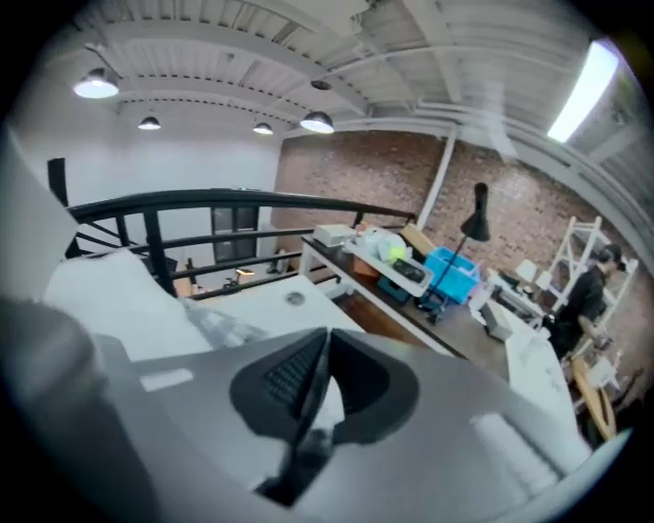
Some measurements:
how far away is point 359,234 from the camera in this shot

Close to 73.8 centimetres.

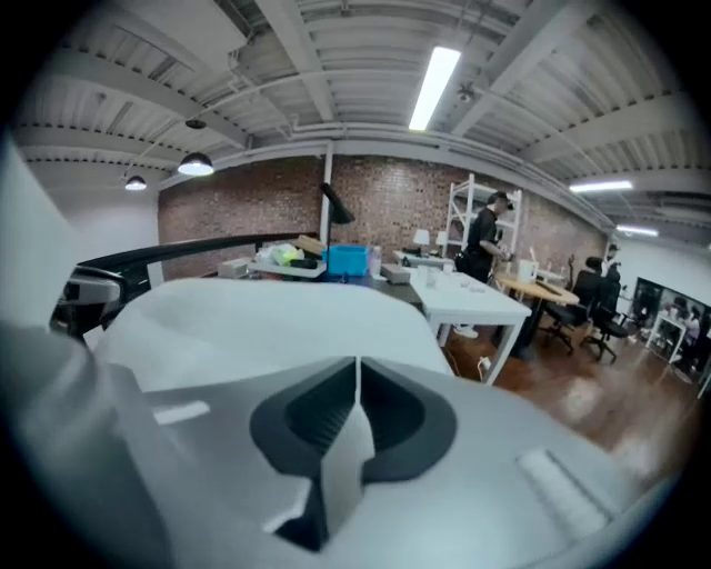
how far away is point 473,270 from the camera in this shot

Close to 153.2 centimetres.

